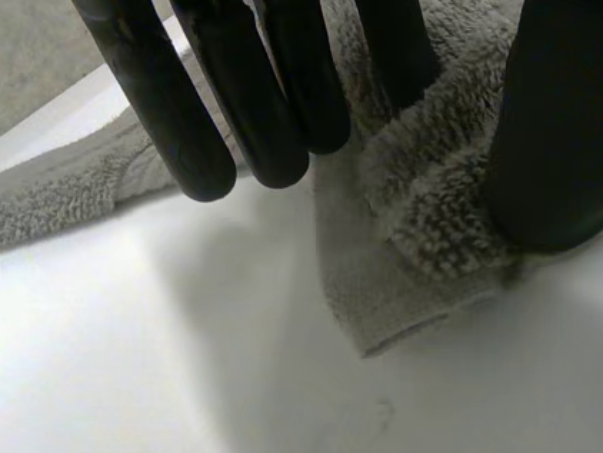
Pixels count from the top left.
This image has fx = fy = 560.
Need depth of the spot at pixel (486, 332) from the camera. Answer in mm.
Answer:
95 mm or so.
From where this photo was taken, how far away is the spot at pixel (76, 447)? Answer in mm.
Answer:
Around 135 mm.
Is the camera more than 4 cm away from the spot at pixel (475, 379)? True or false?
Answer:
True.
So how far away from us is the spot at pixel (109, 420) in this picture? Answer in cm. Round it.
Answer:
That's 14 cm.
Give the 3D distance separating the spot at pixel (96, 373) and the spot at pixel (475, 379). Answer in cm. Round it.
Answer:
Straight line: 10 cm.
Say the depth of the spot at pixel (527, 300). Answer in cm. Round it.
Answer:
The camera is 10 cm from the spot at pixel (527, 300).
